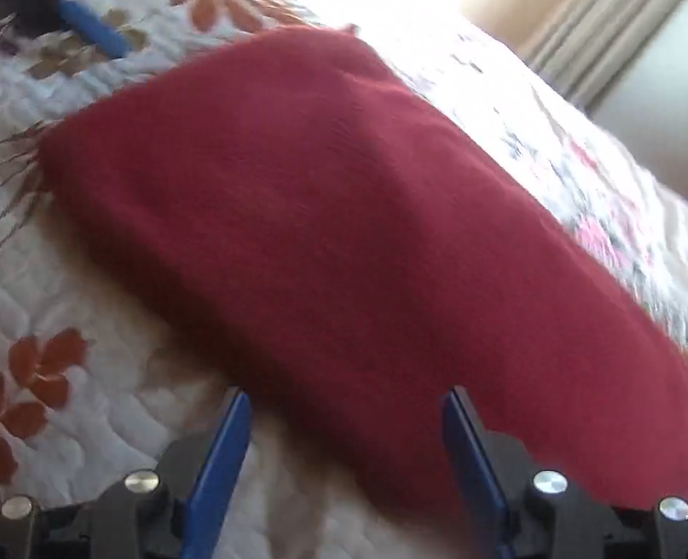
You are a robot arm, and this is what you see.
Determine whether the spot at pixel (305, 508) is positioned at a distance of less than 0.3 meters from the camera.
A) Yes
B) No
A

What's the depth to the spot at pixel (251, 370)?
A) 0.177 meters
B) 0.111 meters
A

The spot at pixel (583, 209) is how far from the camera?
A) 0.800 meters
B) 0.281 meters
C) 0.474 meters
A

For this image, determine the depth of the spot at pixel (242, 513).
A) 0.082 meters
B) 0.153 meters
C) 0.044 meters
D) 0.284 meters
B

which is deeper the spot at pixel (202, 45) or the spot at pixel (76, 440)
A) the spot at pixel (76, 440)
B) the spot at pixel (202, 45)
B

